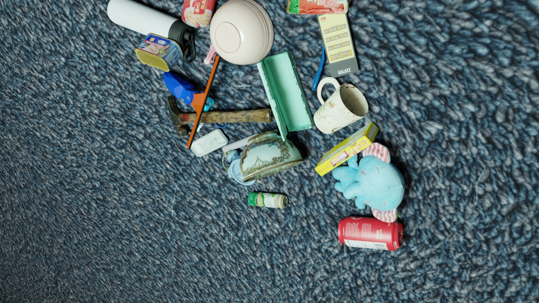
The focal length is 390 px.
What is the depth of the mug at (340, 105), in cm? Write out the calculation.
Edge pixels: (330, 76), (330, 133)
True span: about 12.3 cm
Apparent span = 133 - 76 = 57 px
Distance = focal length * true span / apparent span = 390 * 12.3 / 57 = 84.2 cm
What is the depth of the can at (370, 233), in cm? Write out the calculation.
Edge pixels: (337, 229), (403, 236)
True span: about 16.0 cm
Apparent span = sqrt((403 - 337)^2 + (236 - 229)^2) = 66 px
Distance = focal length * true span / apparent span = 390 * 16.0 / 66 = 94.5 cm
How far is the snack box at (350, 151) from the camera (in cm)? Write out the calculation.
Edge pixels: (315, 171), (378, 128)
True span: about 17.0 cm
Apparent span = sqrt((378 - 315)^2 + (171 - 128)^2) = 76 px
Distance = focal length * true span / apparent span = 390 * 17.0 / 76 = 87.2 cm
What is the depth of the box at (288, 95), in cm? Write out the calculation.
Edge pixels: (273, 55), (297, 131)
True span: about 17.9 cm
Apparent span = sqrt((297 - 273)^2 + (131 - 55)^2) = 80 px
Distance = focal length * true span / apparent span = 390 * 17.9 / 80 = 87.3 cm
